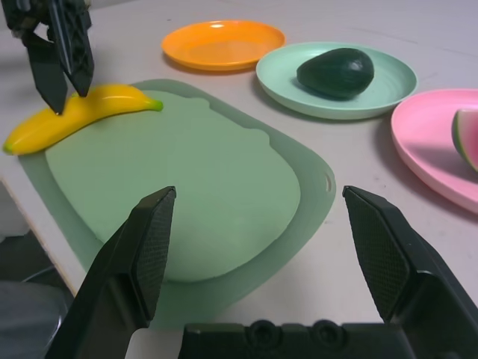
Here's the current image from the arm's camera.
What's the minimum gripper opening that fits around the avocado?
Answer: The avocado: about 54 millimetres.
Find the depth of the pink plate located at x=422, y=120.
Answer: The camera is 305 millimetres from the pink plate located at x=422, y=120.
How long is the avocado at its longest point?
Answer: close to 88 millimetres
